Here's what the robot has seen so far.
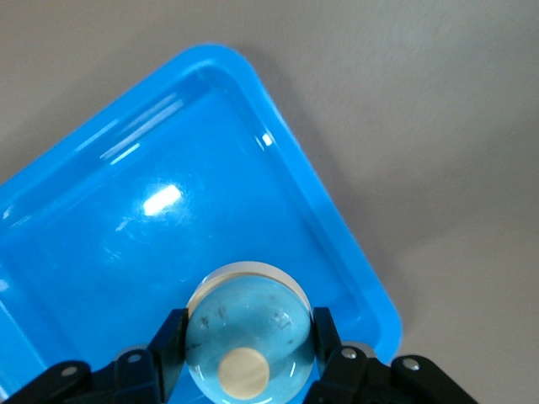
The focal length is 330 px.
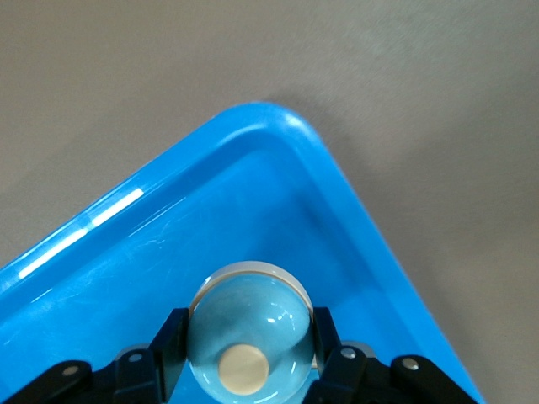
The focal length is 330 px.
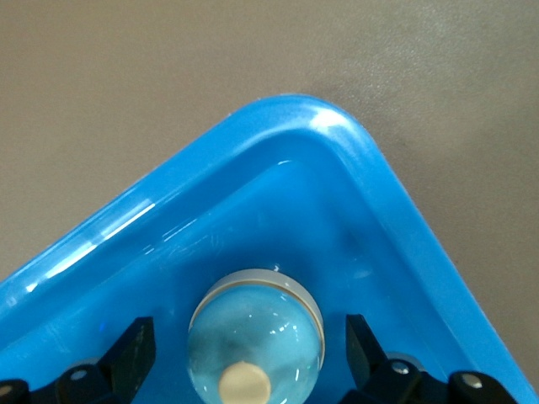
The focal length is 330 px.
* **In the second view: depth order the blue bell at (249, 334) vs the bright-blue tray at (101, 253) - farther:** the bright-blue tray
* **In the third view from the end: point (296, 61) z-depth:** 9 in
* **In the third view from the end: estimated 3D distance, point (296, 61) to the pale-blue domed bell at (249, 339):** 8 in
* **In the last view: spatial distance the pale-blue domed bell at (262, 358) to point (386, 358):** 2 in
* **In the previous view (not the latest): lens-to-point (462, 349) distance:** 9 in
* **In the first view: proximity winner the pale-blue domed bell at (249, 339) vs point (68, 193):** the pale-blue domed bell at (249, 339)
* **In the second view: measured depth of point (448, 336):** 8 in
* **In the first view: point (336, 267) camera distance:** 10 in
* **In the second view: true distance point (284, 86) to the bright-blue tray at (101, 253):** 6 in
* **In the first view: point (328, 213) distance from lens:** 9 in
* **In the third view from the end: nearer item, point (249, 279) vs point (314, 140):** point (249, 279)
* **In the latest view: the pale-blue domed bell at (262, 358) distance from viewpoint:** 5 in
